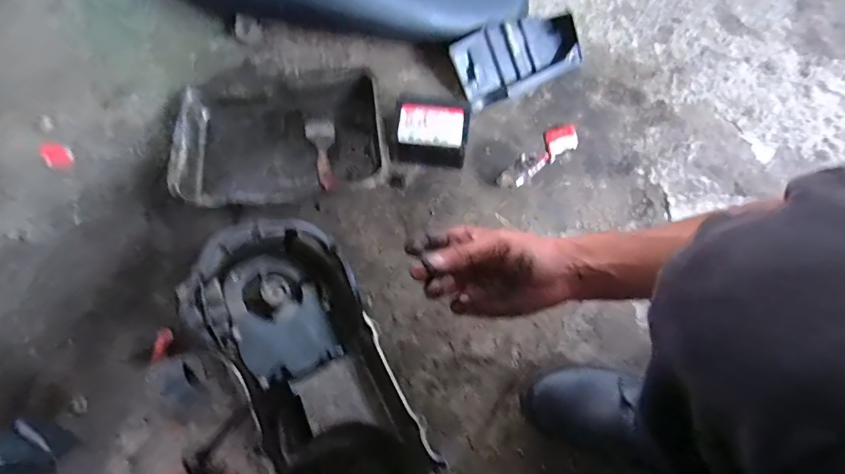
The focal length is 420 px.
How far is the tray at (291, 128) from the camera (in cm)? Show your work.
Opposite edges: (167, 160), (388, 149)
True span ≈ 33.9 cm
Span in pixels = √((388 - 167)² + (160 - 149)²) = 221 px
Distance from the camera = focal length × true span / span in pixels = 420 × 33.9 / 221 = 64.4 cm
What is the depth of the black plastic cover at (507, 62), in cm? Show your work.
Opposite edges: (457, 77), (576, 33)
True span ≈ 21.0 cm
Span in pixels = √((576 - 457)² + (77 - 33)²) = 127 px
Distance from the camera = focal length × true span / span in pixels = 420 × 21.0 / 127 = 69.4 cm
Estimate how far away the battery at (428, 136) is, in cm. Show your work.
Opposite edges: (396, 132), (468, 132)
True span ≈ 10.9 cm
Span in pixels = 468 - 396 = 72 px
Distance from the camera = focal length × true span / span in pixels = 420 × 10.9 / 72 = 63.6 cm
